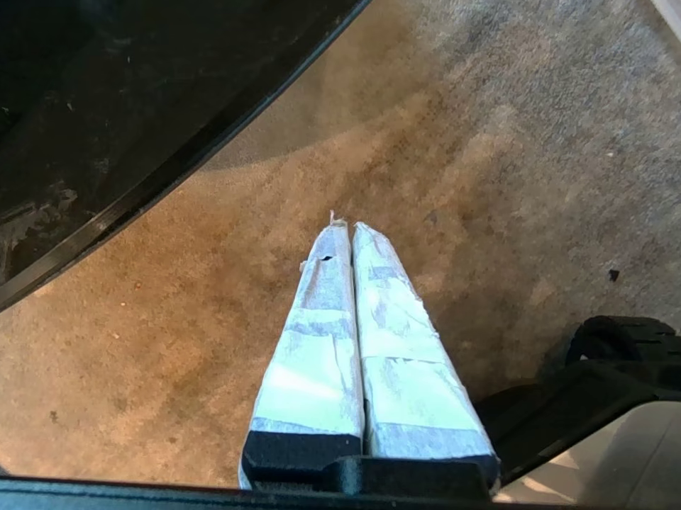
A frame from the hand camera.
What's the depth to the surface at (347, 64)? (Unit: mm) A rough figure will do. Number only.
533
Please give distance of the surface at (16, 445) from the surface at (491, 285). (Unit: mm) A rough figure will do. Number only.
662
How far is the surface at (477, 105) from the surface at (409, 146)? (Unit: mm) A rough figure will do. Number only.
91
I'd like the distance from the camera to the surface at (409, 146). (Unit: mm) A rough figure will do. Number only.
550
Can you tell how far the surface at (120, 274) is from the camera? (Unit: mm) A rough figure will do. Number only.
556
More than 800 mm between the camera and the surface at (16, 445)?
no
